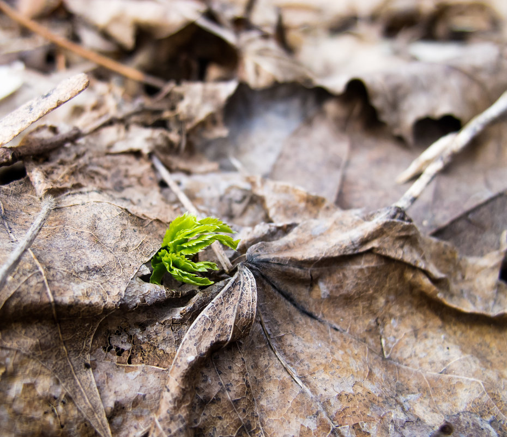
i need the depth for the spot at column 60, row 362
I'd estimate 73mm.

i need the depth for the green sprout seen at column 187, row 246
I'd estimate 86mm.

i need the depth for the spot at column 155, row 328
I'd estimate 80mm.

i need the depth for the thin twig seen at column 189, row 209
I'd estimate 102mm.

